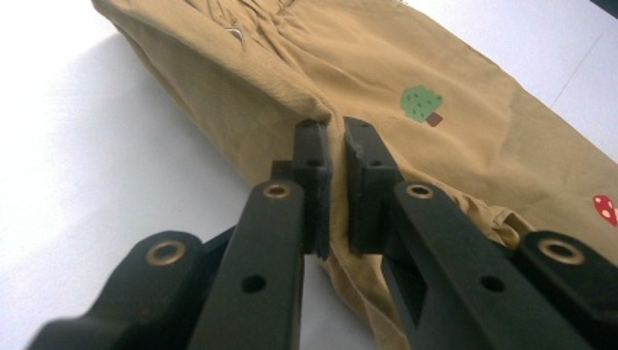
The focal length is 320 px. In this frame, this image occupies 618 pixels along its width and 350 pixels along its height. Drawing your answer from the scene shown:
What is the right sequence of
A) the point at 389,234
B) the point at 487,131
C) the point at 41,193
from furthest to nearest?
the point at 487,131
the point at 41,193
the point at 389,234

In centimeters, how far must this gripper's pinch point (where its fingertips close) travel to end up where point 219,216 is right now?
7.9

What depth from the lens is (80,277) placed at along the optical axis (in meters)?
0.14

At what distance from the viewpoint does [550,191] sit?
0.641 ft

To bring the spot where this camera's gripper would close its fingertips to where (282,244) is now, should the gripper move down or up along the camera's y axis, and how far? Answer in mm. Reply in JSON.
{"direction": "down", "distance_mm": 18}

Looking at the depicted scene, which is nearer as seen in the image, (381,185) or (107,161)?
(381,185)

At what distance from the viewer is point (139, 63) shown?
0.19 m

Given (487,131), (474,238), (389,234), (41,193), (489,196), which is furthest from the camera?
(487,131)

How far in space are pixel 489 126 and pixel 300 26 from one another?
14.8 cm

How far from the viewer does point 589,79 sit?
1.003 ft

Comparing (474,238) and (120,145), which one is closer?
(474,238)

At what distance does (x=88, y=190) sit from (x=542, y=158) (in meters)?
0.29

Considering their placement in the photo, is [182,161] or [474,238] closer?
[474,238]

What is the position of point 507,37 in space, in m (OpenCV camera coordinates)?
(0.193, -0.134, 0.305)

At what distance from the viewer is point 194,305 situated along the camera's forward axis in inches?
2.40

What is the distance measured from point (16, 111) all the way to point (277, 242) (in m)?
0.18

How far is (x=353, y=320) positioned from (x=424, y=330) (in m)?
0.10

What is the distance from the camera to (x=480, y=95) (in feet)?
0.74

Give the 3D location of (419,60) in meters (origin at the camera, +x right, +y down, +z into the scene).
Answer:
(0.083, -0.087, 0.238)

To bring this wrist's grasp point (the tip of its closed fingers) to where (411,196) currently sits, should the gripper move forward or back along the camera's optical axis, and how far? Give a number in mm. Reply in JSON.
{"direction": "back", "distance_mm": 31}

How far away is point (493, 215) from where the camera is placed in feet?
0.55

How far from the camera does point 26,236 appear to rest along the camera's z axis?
138 mm

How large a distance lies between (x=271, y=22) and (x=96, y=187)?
155 millimetres

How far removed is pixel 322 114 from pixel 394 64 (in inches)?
5.39

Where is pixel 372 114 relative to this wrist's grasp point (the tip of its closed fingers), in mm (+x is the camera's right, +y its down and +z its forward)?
(35, -33, 90)

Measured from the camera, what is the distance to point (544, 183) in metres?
0.20

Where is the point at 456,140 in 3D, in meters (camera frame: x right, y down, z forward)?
(0.094, -0.022, 0.201)
